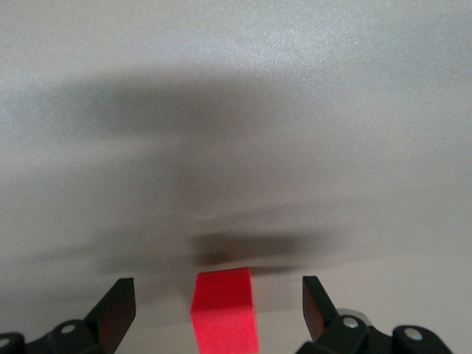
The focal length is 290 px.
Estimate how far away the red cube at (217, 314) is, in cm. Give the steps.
Real span ≈ 3.5 cm
Edges: (191, 317), (253, 310)
Apparent span = √((253 - 191)² + (317 - 310)²) = 62 px
Depth = focal length · real span / apparent span = 290 · 3.5 / 62 = 16.4 cm
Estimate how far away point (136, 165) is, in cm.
16.2
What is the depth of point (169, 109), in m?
0.153
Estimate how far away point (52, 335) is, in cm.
10.0
